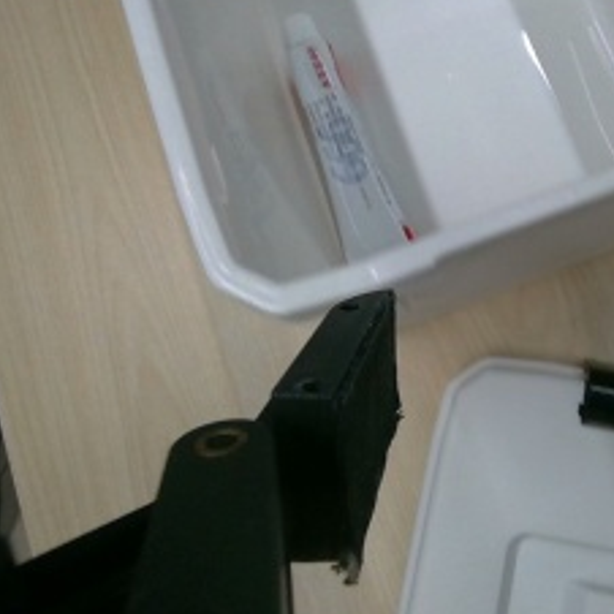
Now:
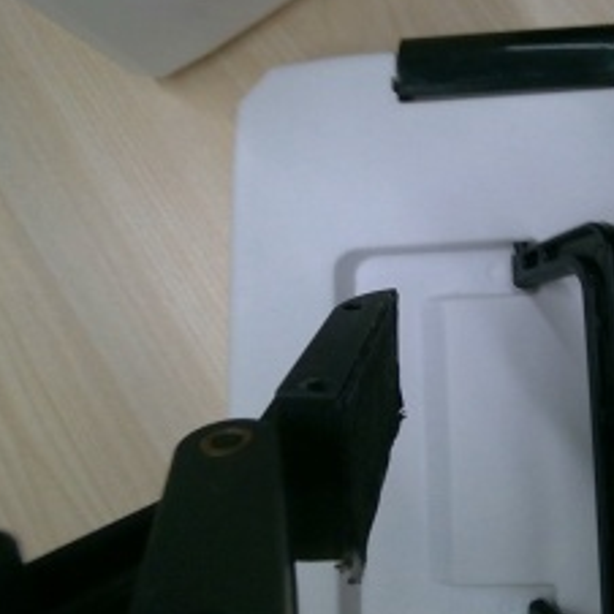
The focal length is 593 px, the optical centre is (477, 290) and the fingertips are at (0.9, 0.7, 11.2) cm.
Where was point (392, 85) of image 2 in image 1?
[578, 409]
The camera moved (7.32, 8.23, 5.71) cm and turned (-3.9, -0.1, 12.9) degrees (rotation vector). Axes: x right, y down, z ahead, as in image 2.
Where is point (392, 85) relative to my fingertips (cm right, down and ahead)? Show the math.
In image 1: (578, 409)
Lens distortion: small
With the camera's turn undone = (578, 409) rotated by (3.9, 0.1, -12.9) degrees = (597, 343)
Disparity in y = 343 - 85 = 258 px
Pixels from centre = 343 - 290 = 53 px
Depth = (focal length × move down - pixels from centre × move ahead) / disparity = (593 × 8.23 - 53 × 5.71) / 258 = (4880.39 - 302.63) / 258 = 4577.76 / 258 = 17.7 cm
Right of the camera = (x - centre x) × depth / focal length = (392 - 477) × 17.7 / 593 = -2.5 cm
Down from the camera = (y - centre y) × depth / focal length = (85 - 290) × 17.7 / 593 = -6.1 cm
Offset = (right, down, depth) - fingertips = (-2.5, -6.1, 17.7) - (0.9, 0.7, 11.2) = (-3.4, -6.8, 6.5) cm
Between the fingers? no
